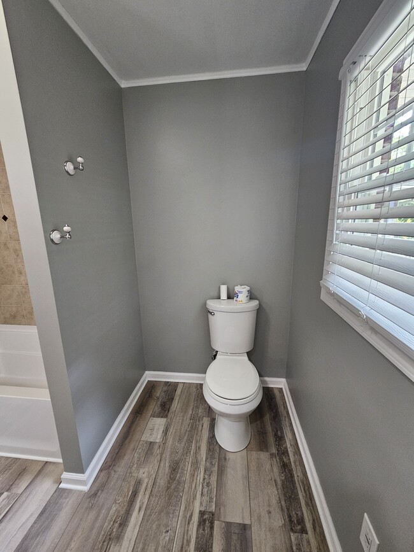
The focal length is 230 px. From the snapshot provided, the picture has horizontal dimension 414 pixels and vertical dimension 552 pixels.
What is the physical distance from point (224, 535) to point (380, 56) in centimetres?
199

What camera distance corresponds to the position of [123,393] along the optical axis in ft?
5.66

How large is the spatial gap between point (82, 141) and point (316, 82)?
4.39 ft

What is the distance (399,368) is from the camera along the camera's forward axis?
0.61m

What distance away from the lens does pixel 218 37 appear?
1.28 m

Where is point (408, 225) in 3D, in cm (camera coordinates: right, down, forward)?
(53, -13, 62)

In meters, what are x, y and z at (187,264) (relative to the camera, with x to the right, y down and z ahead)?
(-0.16, -0.09, 1.87)

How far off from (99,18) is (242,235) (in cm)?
140

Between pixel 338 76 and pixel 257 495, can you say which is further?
pixel 257 495

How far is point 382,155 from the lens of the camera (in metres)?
0.72

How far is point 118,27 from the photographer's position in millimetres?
1214

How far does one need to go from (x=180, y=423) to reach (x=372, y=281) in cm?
156

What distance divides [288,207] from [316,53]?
85cm

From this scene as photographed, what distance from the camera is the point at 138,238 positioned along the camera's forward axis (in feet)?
6.17

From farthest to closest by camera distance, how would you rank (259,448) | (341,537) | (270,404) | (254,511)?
1. (270,404)
2. (259,448)
3. (254,511)
4. (341,537)

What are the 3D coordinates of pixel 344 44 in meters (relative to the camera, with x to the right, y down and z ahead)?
(0.58, -0.97, 0.99)

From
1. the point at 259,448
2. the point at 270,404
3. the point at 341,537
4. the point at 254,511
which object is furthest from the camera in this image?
the point at 270,404

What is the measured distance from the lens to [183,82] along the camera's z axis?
161cm

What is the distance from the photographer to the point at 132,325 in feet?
6.13

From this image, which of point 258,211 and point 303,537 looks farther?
point 258,211

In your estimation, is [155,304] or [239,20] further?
[155,304]

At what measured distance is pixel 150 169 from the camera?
5.76 feet

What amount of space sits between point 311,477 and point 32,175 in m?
1.97
